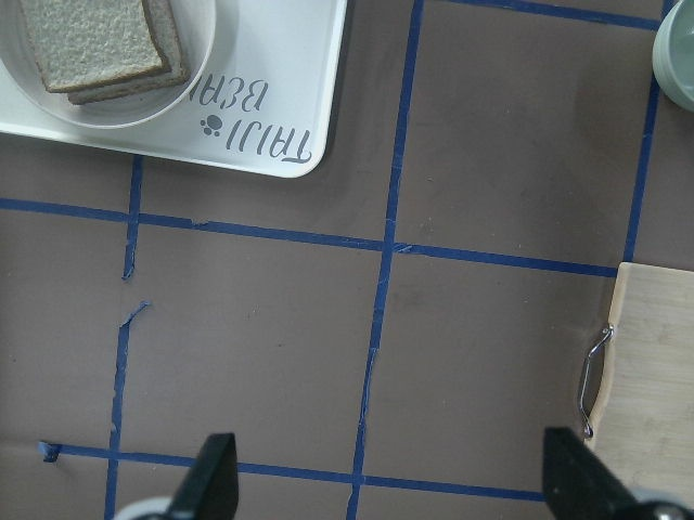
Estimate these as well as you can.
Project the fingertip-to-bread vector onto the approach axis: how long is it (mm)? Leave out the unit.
284
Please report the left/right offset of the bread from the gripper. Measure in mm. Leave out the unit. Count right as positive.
-232
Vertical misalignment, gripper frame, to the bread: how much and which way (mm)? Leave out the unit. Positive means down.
-213
